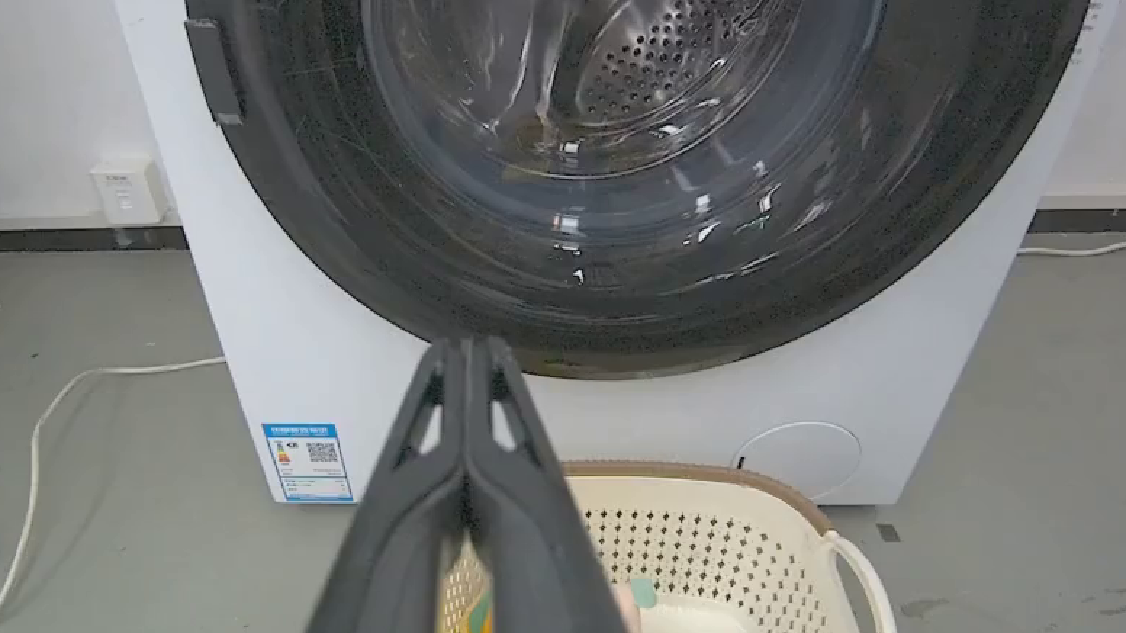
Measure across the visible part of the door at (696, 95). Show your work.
Real size ≈ 48.1 cm
Endpoints: (206, 95), (1052, 95)
Size in the image = 1052 − 206 = 846 px
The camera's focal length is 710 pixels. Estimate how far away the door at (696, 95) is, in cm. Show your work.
Depth = focal length × real size ÷ size in the image = 710 × 48.1 ÷ 846 = 40.4 cm
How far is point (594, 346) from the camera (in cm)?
51.1
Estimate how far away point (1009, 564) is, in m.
0.647
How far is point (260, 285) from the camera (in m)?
0.548
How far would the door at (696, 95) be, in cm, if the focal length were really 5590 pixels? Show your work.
Depth = focal length × real size ÷ size in the image = 5590 × 48.1 ÷ 846 = 317.8 cm
